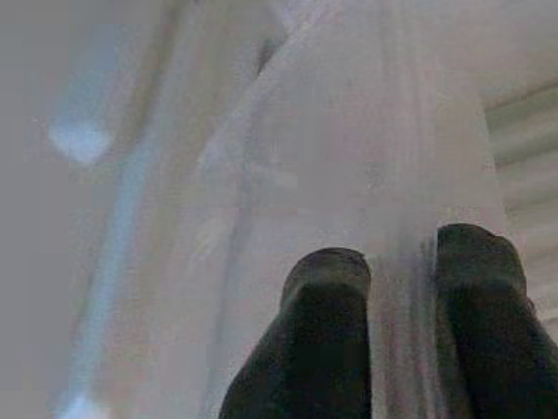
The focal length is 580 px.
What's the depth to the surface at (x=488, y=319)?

2.7 in

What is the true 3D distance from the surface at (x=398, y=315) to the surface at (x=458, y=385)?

0.8 in

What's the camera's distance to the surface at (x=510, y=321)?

2.7 in

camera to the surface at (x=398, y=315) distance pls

3.3 in

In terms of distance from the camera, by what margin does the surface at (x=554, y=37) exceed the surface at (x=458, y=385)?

8.9 in

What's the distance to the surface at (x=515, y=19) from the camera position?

11.4 in

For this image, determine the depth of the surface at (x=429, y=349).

3.0 in

